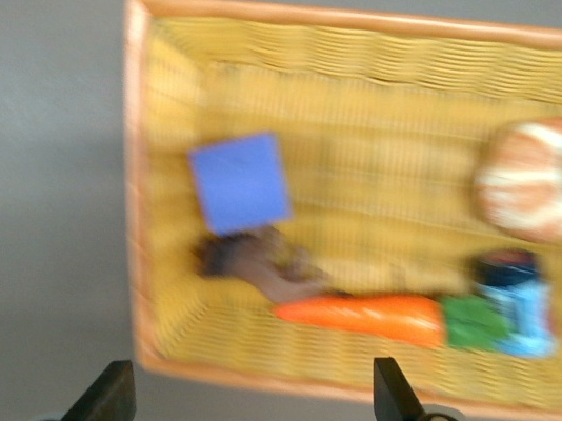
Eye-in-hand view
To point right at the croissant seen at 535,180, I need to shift 20.3 centimeters right and 7.0 centimeters up.
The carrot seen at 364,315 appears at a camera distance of 35.7 centimeters.
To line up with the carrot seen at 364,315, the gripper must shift right.
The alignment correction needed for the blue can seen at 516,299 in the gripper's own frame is 19.9 centimeters right and 2.5 centimeters down.
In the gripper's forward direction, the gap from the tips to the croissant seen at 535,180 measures 14.8 centimeters.
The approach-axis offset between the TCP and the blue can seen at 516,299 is 15.6 centimeters.
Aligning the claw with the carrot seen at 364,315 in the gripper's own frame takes 8.5 centimeters right and 4.9 centimeters down.
